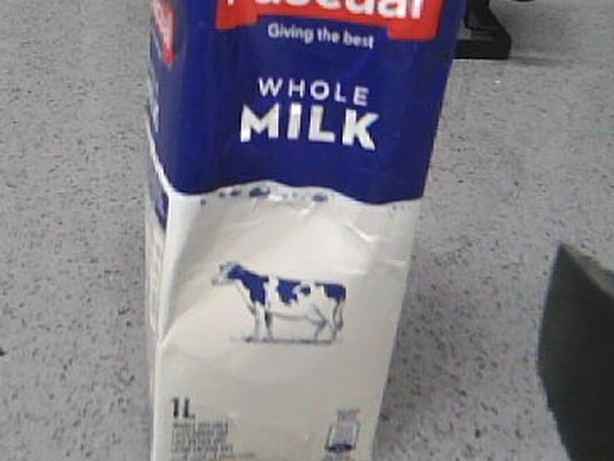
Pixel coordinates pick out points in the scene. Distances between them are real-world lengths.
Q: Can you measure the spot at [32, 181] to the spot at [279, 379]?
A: ~20.3 cm
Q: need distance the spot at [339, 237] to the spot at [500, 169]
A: ~24.4 cm
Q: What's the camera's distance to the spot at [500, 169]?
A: ~45.0 cm
